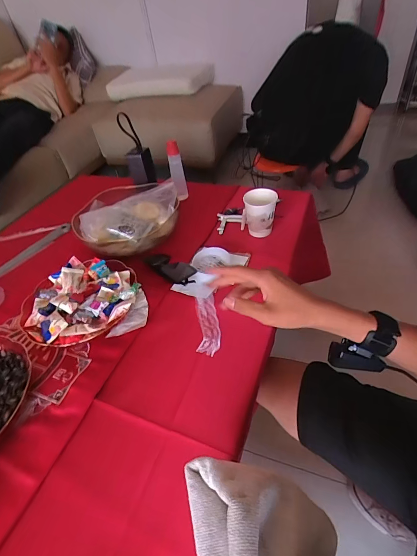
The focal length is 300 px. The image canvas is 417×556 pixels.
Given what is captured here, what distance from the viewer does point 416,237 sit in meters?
1.05

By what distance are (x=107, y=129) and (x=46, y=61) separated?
1.121ft

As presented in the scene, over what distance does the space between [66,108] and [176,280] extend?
1.33 meters

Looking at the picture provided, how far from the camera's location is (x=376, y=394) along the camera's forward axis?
0.53 meters

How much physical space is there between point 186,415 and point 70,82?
1.57 meters

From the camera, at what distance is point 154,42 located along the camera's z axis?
1.65 m

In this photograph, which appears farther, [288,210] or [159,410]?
[288,210]

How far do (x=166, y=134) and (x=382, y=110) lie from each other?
112.8 centimetres

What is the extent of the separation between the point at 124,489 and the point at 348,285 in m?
1.07

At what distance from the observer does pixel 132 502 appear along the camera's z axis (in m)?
0.35

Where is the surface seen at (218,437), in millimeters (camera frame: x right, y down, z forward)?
(13, 206, 381)

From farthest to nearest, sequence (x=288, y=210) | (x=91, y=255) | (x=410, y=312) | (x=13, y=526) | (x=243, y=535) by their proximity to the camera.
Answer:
(x=410, y=312), (x=288, y=210), (x=91, y=255), (x=13, y=526), (x=243, y=535)

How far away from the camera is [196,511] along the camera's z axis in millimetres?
293

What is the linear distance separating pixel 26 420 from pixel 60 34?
1.49m

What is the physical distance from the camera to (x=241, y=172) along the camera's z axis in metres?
1.20

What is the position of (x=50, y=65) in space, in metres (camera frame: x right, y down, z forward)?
(-0.671, -0.899, 1.255)

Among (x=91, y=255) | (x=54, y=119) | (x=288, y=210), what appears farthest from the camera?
(x=54, y=119)

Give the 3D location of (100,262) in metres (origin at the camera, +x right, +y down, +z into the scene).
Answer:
(-0.207, -0.030, 0.571)

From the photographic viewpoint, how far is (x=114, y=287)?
52.4cm

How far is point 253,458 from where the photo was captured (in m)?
0.72

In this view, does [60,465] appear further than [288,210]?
No

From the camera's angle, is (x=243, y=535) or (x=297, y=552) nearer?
(x=243, y=535)

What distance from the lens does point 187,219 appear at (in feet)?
2.56
